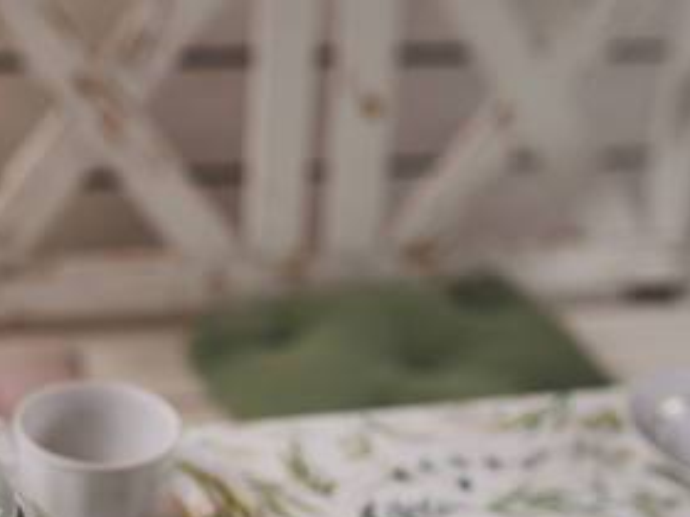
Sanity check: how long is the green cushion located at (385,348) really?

0.32 m

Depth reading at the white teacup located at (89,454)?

1.31 m

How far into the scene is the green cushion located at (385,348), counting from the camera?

1.97 m

